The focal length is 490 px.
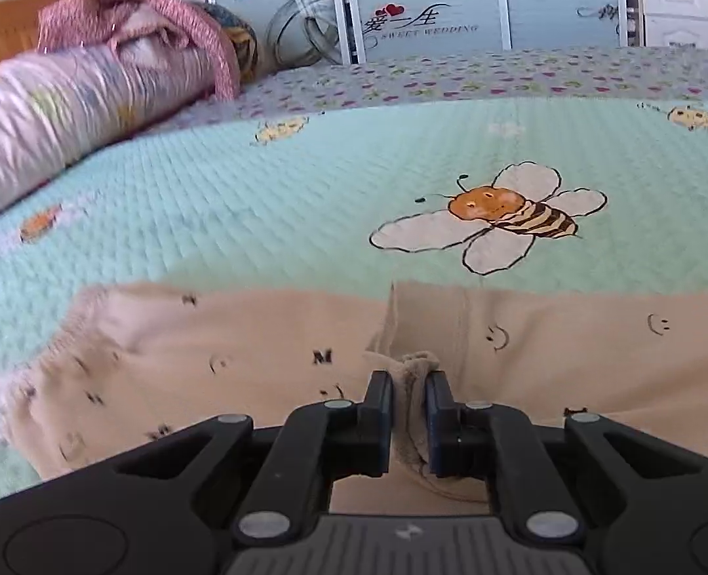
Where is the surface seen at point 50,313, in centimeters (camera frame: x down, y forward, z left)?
(2.3, 35.0, 25.2)

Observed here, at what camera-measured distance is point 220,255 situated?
0.37 meters

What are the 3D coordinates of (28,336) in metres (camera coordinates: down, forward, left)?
(0.041, 0.324, 0.259)

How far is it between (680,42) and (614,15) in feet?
1.08

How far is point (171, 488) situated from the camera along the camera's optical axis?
0.07m

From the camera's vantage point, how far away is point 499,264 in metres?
0.29

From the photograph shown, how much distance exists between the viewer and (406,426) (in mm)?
128

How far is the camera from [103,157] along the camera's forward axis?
2.684 feet

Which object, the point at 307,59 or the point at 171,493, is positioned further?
the point at 307,59

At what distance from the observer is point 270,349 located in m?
0.19

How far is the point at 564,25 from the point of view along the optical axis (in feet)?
5.85

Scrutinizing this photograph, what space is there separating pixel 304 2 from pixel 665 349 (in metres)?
2.33

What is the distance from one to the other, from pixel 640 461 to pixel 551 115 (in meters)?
0.58

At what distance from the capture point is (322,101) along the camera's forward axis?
2.878 ft

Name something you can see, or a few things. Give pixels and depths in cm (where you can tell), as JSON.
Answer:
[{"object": "mint quilted bedspread", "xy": [214, 206], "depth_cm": 46.8}, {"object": "bunched leg cuff", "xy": [410, 364]}]

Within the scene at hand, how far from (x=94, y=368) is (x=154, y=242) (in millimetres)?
241

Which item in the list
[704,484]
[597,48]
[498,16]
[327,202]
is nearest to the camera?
[704,484]

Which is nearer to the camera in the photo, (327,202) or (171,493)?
(171,493)
